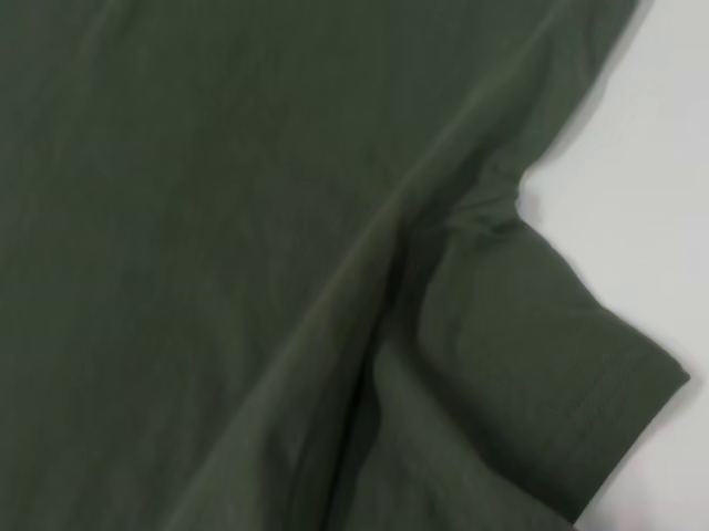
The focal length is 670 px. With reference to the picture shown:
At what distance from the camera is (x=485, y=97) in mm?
271

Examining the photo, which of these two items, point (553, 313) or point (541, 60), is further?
point (541, 60)

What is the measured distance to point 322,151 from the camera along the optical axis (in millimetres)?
285

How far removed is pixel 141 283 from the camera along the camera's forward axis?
27.7 centimetres

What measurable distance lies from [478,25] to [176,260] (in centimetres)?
16.4

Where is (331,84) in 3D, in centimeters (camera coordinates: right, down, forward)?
(-1.3, -8.1, 30.0)

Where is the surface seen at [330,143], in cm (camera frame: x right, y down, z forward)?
(-1.3, -5.3, 28.6)

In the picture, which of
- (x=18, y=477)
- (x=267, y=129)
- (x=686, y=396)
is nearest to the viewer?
(x=686, y=396)

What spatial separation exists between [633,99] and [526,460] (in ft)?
0.484

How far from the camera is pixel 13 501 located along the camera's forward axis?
0.249 metres

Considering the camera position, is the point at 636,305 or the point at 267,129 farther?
the point at 267,129

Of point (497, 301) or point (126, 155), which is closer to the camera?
point (497, 301)

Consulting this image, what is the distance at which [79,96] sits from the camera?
1.100 ft

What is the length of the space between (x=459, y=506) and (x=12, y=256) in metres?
0.221

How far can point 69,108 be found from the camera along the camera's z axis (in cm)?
33.3

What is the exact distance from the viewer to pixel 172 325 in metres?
0.265

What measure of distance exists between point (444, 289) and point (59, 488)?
0.159 m

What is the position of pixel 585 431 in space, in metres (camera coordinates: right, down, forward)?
(0.071, 0.053, 0.215)

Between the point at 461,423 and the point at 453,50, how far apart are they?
0.162 meters

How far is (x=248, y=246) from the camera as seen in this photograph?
10.79 inches

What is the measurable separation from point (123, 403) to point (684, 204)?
0.219 metres

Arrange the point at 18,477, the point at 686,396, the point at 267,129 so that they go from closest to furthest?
1. the point at 686,396
2. the point at 18,477
3. the point at 267,129

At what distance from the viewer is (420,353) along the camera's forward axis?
0.781 ft
